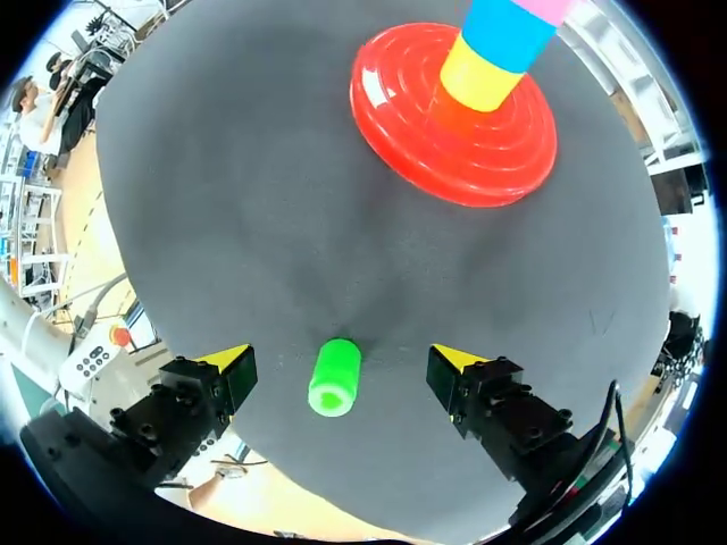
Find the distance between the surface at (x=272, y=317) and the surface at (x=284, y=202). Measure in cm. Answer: 7.9 cm
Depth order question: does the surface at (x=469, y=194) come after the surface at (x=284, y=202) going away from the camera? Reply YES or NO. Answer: NO
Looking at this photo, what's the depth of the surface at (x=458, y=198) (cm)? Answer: 13.8 cm
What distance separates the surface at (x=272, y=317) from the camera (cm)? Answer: 15.7 cm
